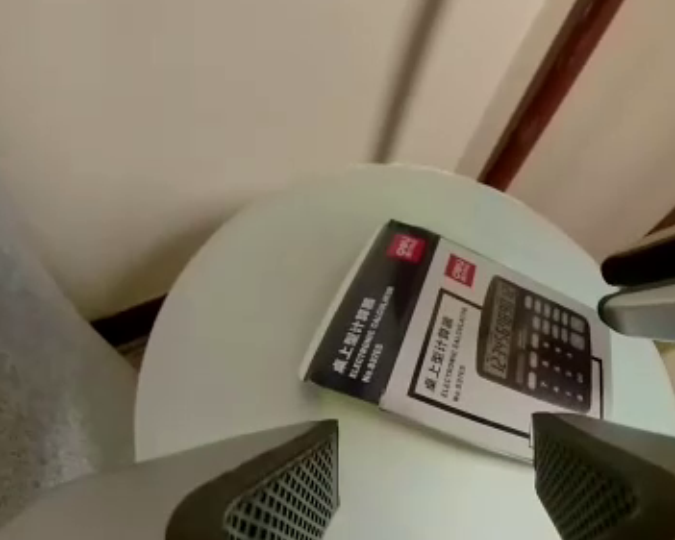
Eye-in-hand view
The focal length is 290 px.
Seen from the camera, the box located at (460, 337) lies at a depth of 16.6 cm.
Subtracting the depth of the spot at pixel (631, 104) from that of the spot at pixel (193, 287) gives -17.4 cm.
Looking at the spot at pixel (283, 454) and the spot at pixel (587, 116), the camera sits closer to the spot at pixel (283, 454).
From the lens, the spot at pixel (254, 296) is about 20.3 cm away.
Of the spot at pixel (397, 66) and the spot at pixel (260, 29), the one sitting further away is the spot at pixel (397, 66).
